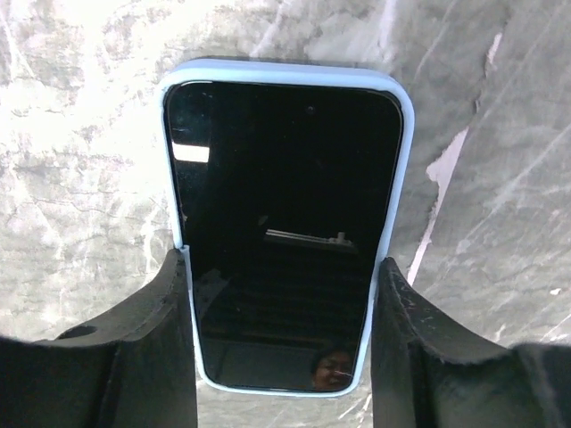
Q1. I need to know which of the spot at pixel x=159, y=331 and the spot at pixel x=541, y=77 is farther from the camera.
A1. the spot at pixel x=541, y=77

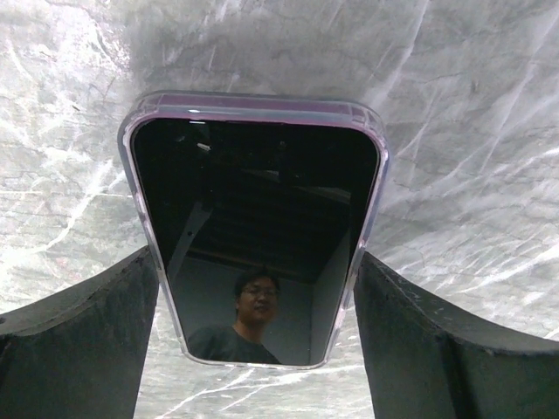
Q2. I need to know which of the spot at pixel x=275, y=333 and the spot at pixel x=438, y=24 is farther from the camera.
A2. the spot at pixel x=275, y=333

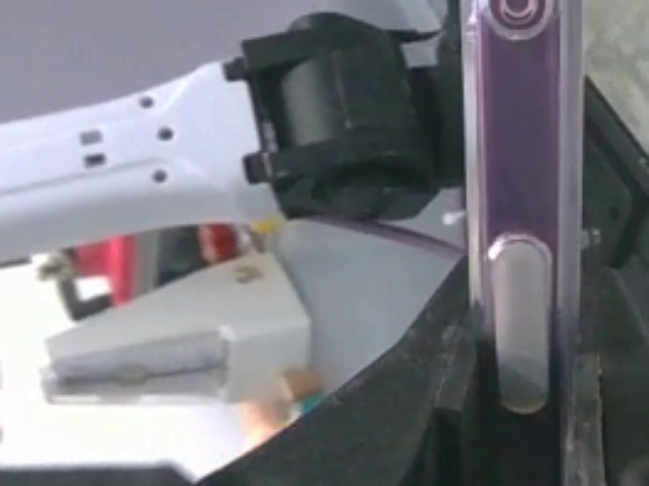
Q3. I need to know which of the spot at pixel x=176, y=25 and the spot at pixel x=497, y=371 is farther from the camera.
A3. the spot at pixel x=176, y=25

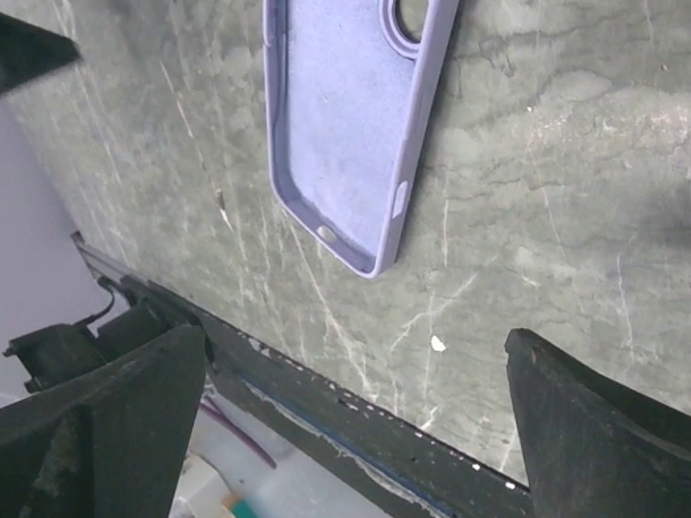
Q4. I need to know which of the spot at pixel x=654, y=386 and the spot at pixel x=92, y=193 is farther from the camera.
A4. the spot at pixel x=92, y=193

